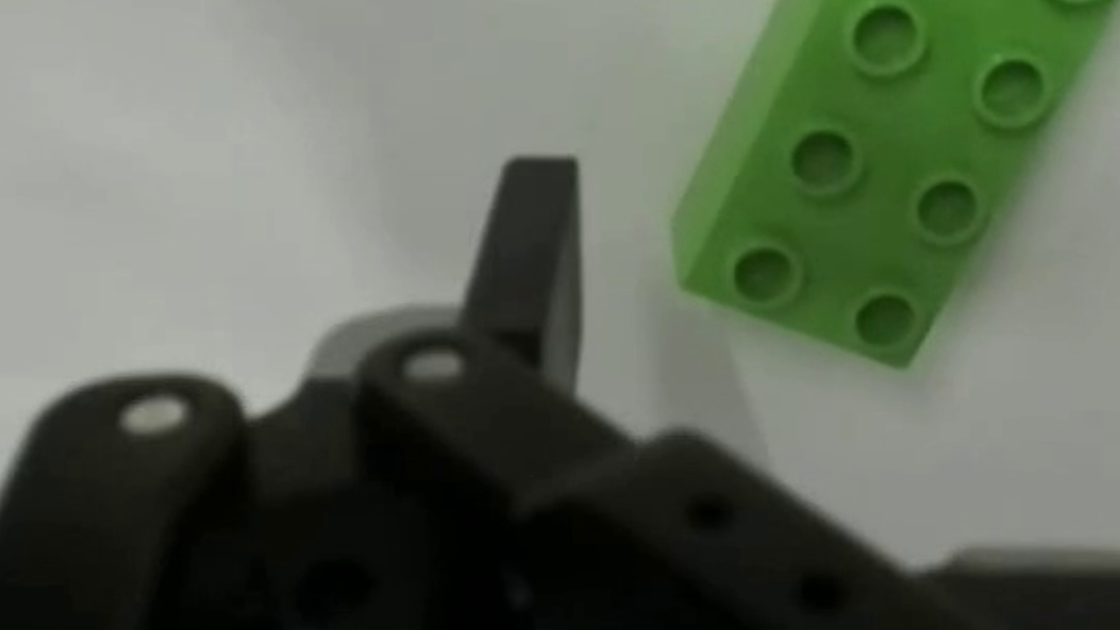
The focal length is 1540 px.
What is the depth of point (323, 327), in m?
0.21
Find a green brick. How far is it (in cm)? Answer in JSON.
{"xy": [911, 86], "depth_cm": 17.9}
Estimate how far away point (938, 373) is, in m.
0.22
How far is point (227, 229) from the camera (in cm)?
20.2
